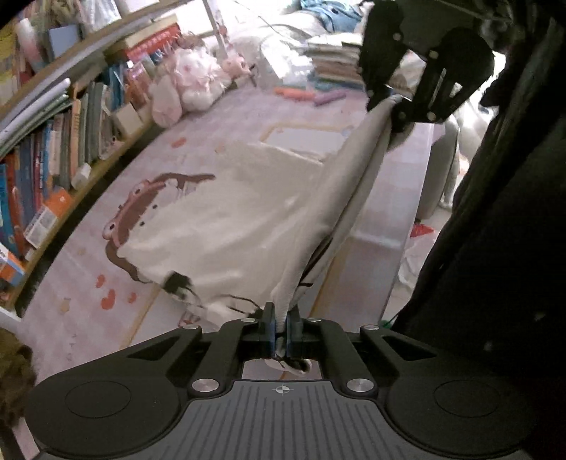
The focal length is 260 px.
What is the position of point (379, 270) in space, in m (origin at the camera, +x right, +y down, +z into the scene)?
(0.102, 0.028, 0.266)

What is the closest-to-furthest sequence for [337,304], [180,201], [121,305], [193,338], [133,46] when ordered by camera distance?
[193,338] < [337,304] < [121,305] < [180,201] < [133,46]

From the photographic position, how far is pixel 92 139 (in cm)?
48.8

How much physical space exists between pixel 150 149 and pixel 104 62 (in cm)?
38.0

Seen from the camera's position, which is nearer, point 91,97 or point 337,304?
point 337,304

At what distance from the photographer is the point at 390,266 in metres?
0.266

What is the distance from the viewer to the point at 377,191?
0.326m

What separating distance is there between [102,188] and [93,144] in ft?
0.379

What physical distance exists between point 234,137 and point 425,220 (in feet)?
2.686

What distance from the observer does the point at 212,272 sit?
303 mm

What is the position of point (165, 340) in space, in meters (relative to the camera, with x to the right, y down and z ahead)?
(-0.039, 0.032, 0.077)

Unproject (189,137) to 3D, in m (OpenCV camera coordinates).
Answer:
(-0.206, -0.233, 0.522)

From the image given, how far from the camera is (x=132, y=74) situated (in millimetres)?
498

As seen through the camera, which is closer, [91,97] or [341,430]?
[341,430]

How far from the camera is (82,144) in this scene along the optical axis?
1.534ft

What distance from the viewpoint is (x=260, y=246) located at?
12.16 inches

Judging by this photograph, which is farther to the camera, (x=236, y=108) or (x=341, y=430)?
(x=236, y=108)

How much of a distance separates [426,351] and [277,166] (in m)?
0.336

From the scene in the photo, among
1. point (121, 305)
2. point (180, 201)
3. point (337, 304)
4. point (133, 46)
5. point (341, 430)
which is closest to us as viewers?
point (341, 430)

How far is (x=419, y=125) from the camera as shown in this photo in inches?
15.49

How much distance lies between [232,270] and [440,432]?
27.8 centimetres

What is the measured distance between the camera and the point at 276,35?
0.900 m

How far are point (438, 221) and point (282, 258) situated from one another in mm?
899
